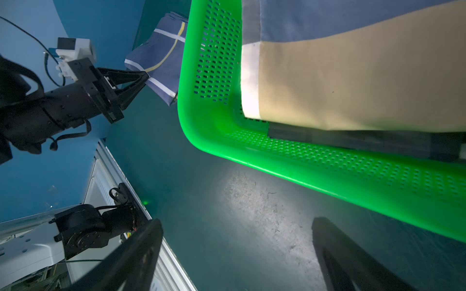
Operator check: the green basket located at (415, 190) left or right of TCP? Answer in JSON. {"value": "right"}
